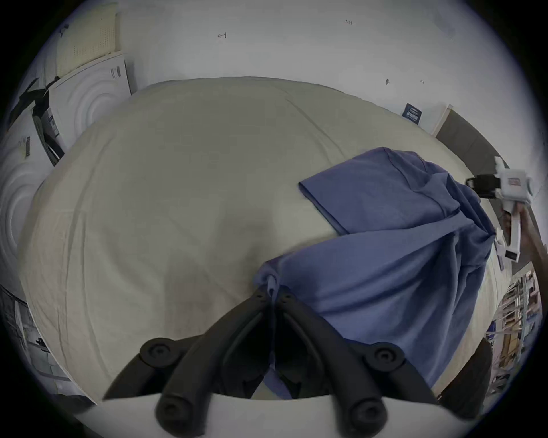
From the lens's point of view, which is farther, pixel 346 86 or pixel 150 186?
pixel 346 86

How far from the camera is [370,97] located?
2.269 feet

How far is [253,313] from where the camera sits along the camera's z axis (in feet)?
0.251

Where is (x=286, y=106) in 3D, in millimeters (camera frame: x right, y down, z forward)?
(29, -267, 321)

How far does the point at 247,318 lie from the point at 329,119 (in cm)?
38.6

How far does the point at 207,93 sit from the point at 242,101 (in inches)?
6.45

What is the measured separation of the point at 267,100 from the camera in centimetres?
33.6

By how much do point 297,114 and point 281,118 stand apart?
2.01 inches

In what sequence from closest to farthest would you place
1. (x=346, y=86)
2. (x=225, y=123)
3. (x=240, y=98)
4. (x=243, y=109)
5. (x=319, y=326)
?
(x=319, y=326) < (x=225, y=123) < (x=243, y=109) < (x=240, y=98) < (x=346, y=86)

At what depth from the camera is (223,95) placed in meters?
0.347

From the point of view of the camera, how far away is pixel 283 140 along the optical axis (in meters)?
0.220

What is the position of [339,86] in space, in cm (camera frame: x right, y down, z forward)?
(37.7, -76.7, 67.6)

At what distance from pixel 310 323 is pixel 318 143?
0.789 ft

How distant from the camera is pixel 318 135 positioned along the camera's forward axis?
0.246 meters

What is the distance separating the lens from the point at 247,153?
0.192m

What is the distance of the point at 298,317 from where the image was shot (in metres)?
0.072

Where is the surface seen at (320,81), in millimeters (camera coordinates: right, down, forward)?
(258, -777, 664)

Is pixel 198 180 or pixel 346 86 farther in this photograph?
pixel 346 86

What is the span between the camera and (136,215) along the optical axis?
128 mm

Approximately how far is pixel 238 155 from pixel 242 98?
0.910ft

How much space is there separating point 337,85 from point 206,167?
974 millimetres

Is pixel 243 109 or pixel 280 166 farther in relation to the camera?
pixel 243 109

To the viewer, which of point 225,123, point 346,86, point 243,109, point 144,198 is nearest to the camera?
point 144,198
